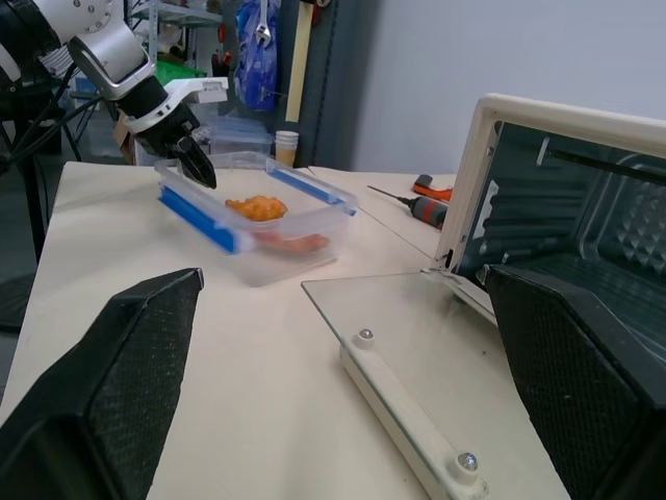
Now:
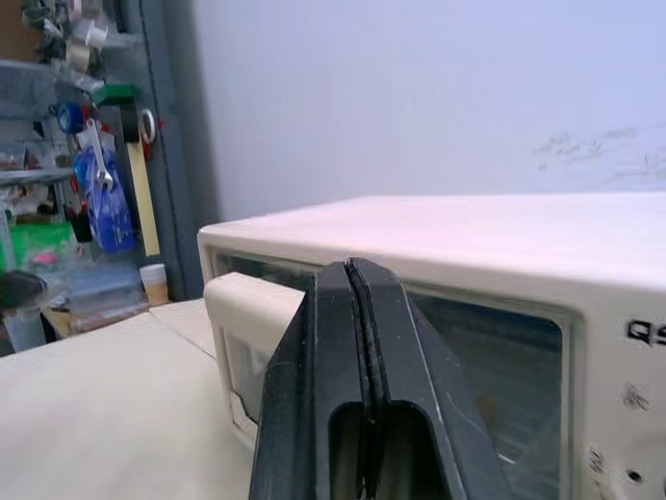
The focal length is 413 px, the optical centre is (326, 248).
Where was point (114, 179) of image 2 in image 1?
[272, 37]
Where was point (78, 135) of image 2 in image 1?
out of view
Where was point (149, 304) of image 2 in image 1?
hidden
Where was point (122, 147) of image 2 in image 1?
[288, 5]
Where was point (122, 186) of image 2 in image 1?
[276, 46]
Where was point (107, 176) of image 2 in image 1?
[266, 32]
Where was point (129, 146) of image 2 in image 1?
[301, 5]
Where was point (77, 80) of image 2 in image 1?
out of view
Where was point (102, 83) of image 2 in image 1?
out of view
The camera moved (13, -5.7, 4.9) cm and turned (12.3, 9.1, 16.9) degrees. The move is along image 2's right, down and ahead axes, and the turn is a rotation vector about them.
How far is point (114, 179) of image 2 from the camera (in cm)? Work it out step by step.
Same point in image 1: (272, 37)
Lens distortion: small
With the camera's turn undone = (272, 37) rotated by (-12.3, -9.1, -16.9) degrees = (166, 164)
Parallax in x = 166 - 114 = 52 px
Pixels from centre = 166 - 326 = -160 px
Depth = (focal length * move right - pixels from centre * move ahead) / parallax = (413 * 13 - (-160) * 4.9) / 52 = (5369 - (-784)) / 52 = 6153 / 52 = 118.3 cm
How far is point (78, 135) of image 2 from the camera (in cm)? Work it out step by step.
Same point in image 1: out of view, so can't triangulate
Estimated depth ≈ 121.2 cm
